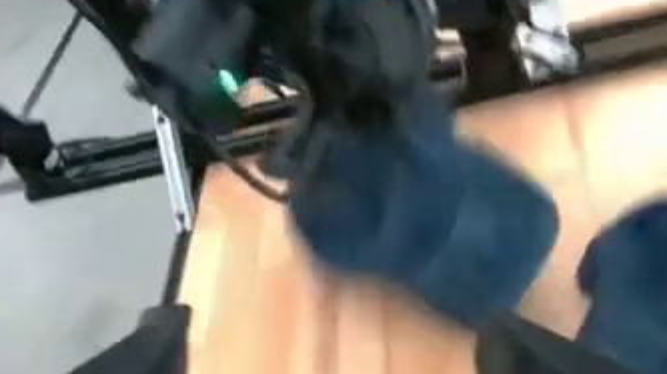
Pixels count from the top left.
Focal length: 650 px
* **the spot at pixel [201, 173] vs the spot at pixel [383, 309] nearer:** the spot at pixel [383, 309]
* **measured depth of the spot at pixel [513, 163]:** 67.9 cm
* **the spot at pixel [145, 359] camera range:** 8.0 cm
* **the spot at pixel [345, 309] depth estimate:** 61.9 cm
